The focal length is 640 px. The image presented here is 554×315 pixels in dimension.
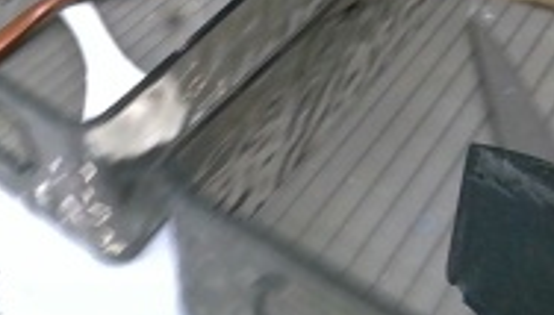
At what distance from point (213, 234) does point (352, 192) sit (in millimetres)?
106

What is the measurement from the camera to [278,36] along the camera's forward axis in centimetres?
26.1

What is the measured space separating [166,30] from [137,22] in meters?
0.018

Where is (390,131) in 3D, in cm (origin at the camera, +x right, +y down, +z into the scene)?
(4.6, -1.1, 28.4)

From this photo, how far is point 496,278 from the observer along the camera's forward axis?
0.311ft

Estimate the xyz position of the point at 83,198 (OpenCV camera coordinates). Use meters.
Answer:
(-0.064, 0.014, 0.206)

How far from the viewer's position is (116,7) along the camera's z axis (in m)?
0.335

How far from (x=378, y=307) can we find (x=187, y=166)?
6.3 centimetres

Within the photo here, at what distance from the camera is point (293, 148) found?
0.252 m

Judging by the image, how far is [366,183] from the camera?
0.864 ft

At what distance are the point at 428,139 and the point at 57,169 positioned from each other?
15.5cm

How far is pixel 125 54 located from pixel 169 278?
0.129 m

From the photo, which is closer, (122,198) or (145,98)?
(145,98)

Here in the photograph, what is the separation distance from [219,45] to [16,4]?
17.1cm

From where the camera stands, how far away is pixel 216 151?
0.625ft

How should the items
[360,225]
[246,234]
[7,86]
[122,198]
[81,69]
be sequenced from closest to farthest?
[246,234] < [7,86] < [122,198] < [360,225] < [81,69]

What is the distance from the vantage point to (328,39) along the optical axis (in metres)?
0.230

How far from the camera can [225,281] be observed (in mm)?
179

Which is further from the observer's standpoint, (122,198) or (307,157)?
(307,157)

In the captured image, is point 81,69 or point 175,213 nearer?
point 175,213

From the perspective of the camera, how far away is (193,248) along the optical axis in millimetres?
180

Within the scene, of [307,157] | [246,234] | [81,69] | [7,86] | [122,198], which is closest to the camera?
[246,234]

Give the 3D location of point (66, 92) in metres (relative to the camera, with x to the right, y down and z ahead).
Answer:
(-0.099, -0.030, 0.289)
